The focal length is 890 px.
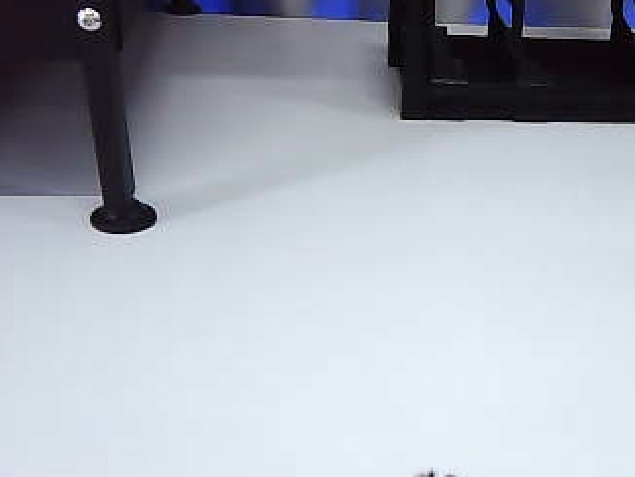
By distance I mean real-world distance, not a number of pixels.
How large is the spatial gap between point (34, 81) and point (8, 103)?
36mm

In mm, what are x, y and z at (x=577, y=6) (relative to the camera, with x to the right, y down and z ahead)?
(216, -193, 742)

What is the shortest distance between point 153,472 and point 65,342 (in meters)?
0.08

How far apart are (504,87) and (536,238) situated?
0.15 metres

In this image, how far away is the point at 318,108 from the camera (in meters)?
0.56

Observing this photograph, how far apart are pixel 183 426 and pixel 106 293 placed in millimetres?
90

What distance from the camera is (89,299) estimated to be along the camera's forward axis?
0.37 meters

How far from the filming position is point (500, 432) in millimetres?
293

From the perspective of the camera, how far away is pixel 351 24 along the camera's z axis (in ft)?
2.38

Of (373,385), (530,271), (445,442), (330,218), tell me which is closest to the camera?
(445,442)

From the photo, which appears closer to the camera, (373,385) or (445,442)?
(445,442)

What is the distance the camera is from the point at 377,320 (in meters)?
0.35

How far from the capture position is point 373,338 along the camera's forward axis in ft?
1.12

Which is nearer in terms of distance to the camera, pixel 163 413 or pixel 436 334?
pixel 163 413

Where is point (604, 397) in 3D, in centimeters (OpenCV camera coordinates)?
(10.4, 5.7, 30.9)

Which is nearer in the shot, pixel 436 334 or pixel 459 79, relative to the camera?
pixel 436 334

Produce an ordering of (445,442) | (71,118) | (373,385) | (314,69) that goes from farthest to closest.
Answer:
1. (314,69)
2. (71,118)
3. (373,385)
4. (445,442)

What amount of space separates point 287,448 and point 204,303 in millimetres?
94

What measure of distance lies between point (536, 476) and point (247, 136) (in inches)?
11.67

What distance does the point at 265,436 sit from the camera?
0.29 metres

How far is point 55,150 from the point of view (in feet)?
1.61

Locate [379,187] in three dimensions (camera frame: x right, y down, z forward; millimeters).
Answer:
(32, -26, 462)

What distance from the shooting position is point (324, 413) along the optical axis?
303 millimetres
